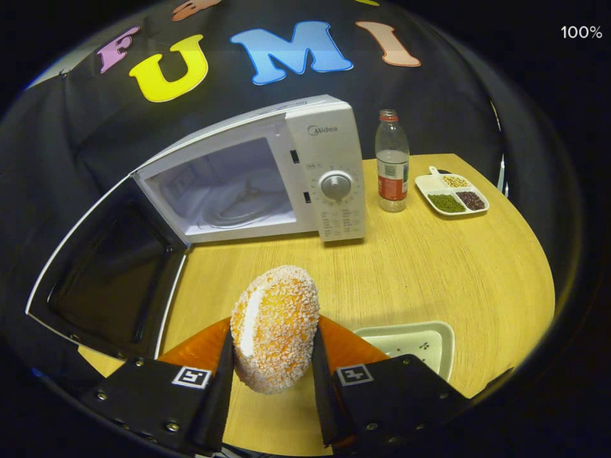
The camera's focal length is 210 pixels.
Identify whichever of the microwave at [331, 146] and the bottle at [391, 162] lies farther from the camera.
bottle
From where this photo was taken, how far away is the food at [275, 328]? In centimeters, please. Just the number.
10
I'd like the distance from the camera to the table at [435, 267]. In centimeters, please. Just the number.
27
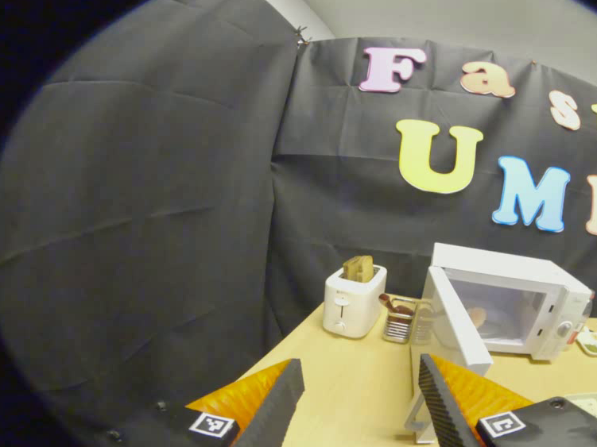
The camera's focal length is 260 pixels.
Identify whichever of the toaster at [352, 308] and point [381, 228] lies farther from the camera.
point [381, 228]
From where this photo was taken, how far away is the utensil rack at [399, 325]? In centimeters, please. Just the number.
57
I'd like the distance from the camera to point [331, 258]. In centimeters, please. Just the number.
102
